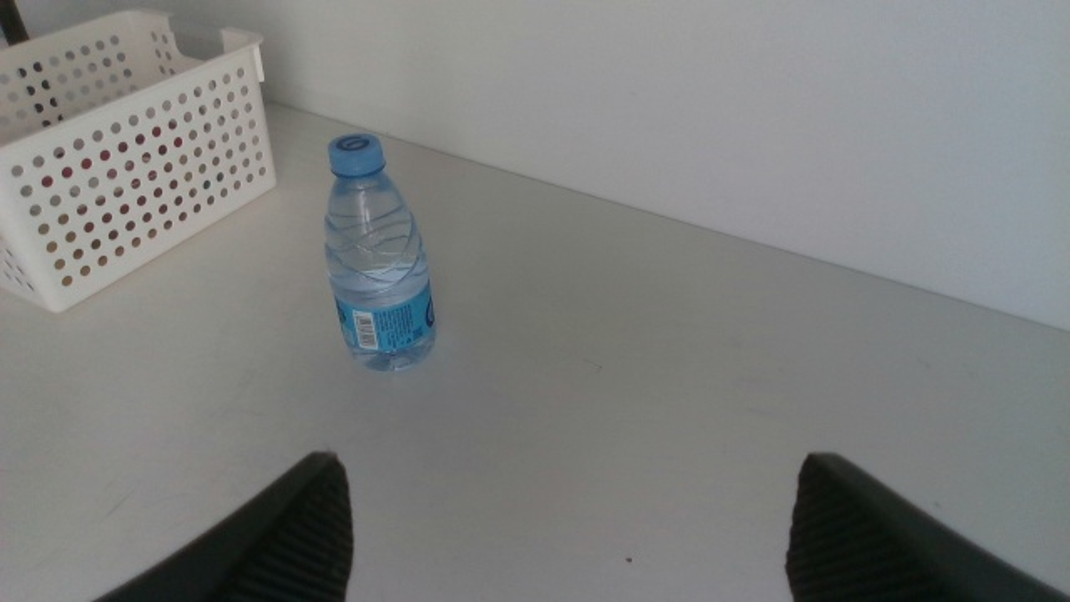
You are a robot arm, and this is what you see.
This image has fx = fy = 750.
**If you sort the dustbin and the bottle seen at column 377, row 260 by negative x ascending, which is at index 0, the dustbin or the bottle seen at column 377, row 260? Return JSON.**
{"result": "the bottle"}

**Trimming one side off the image so that the dustbin stays in, which side goes, the left or right? Return JSON.**
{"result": "right"}

